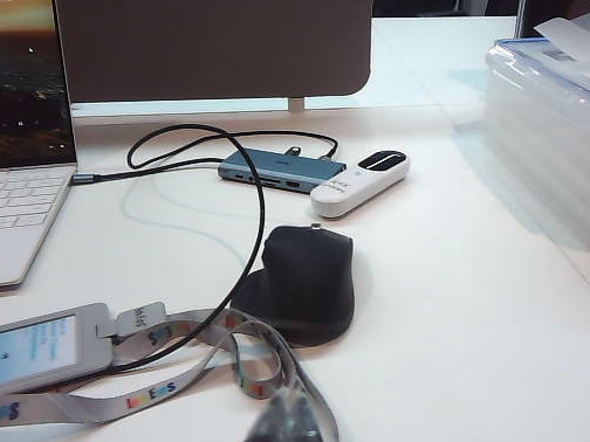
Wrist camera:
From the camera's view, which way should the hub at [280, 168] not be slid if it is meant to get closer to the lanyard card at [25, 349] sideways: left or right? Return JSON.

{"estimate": "right"}

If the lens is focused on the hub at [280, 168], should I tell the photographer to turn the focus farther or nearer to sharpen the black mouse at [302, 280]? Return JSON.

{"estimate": "nearer"}

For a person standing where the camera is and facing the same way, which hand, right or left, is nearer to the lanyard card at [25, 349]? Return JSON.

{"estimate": "left"}

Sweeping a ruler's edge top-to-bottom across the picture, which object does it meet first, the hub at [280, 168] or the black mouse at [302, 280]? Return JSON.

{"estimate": "the hub"}

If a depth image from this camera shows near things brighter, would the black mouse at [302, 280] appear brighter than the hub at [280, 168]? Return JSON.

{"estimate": "yes"}

